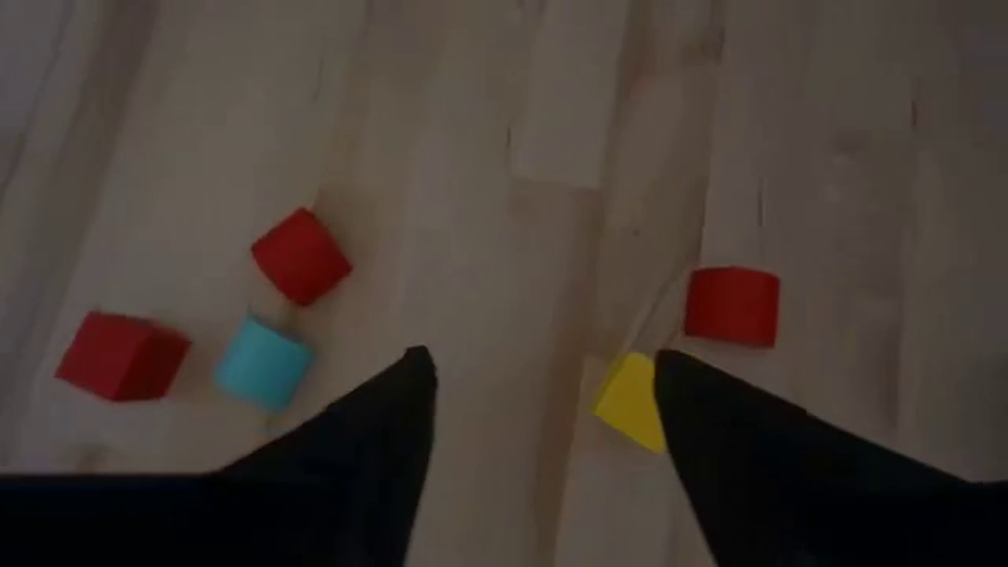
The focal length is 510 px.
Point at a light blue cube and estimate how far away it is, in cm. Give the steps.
Pixel: (263, 364)
Opposite edges: (229, 348), (297, 384)
Size in the image = √((297 - 229)² + (384 - 348)²) = 77 px
Real size ≈ 3.3 cm
Depth = focal length × real size / size in the image = 510 × 3.3 / 77 = 21.9 cm
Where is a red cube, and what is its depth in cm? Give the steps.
Pixel: (733, 300)
Opposite edges: (728, 340), (738, 269)
Size in the image = √((738 - 728)² + (340 - 269)²) = 72 px
Real size ≈ 3.1 cm
Depth = focal length × real size / size in the image = 510 × 3.1 / 72 = 22.0 cm
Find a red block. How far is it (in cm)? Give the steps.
Pixel: (303, 262)
Opposite edges: (276, 227), (325, 290)
Size in the image = √((325 - 276)² + (290 - 227)²) = 80 px
Real size ≈ 3.6 cm
Depth = focal length × real size / size in the image = 510 × 3.6 / 80 = 22.9 cm
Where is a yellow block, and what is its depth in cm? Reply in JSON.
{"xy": [624, 408], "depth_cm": 19.8}
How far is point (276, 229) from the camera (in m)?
0.232
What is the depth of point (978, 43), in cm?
25.1
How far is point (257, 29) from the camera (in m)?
0.269
